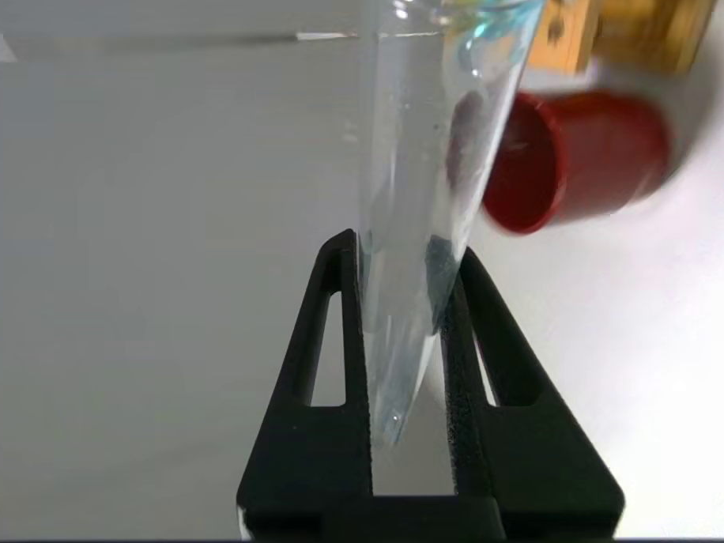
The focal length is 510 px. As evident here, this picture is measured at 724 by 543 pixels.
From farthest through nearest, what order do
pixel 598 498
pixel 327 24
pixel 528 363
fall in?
pixel 327 24 > pixel 528 363 > pixel 598 498

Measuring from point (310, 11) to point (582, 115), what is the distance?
0.233 m

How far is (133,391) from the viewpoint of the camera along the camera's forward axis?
49.8 cm

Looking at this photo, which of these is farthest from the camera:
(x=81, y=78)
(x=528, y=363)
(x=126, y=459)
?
(x=126, y=459)

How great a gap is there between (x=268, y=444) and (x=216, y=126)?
37.8 centimetres

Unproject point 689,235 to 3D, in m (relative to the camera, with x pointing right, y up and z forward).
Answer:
(0.189, 0.021, 0.296)

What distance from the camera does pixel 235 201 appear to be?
1.473 ft

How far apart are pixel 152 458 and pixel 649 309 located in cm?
50.0

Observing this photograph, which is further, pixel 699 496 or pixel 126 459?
pixel 126 459

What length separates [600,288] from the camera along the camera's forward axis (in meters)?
0.363

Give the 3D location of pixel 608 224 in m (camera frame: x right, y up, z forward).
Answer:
(0.166, 0.031, 0.346)

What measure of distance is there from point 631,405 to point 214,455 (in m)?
0.441

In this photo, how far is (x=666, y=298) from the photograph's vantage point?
31.7cm

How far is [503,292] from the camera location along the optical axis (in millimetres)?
465

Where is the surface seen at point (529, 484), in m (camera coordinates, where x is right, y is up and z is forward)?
(0.022, -0.028, 0.068)

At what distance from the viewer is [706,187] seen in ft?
0.926

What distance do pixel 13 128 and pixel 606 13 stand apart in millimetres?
396

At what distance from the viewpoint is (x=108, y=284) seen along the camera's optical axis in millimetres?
439

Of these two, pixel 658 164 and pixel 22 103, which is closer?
pixel 658 164

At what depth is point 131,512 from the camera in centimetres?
57.5

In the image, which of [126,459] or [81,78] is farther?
[126,459]

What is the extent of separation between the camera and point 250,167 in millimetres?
438

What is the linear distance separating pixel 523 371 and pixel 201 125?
1.240 feet
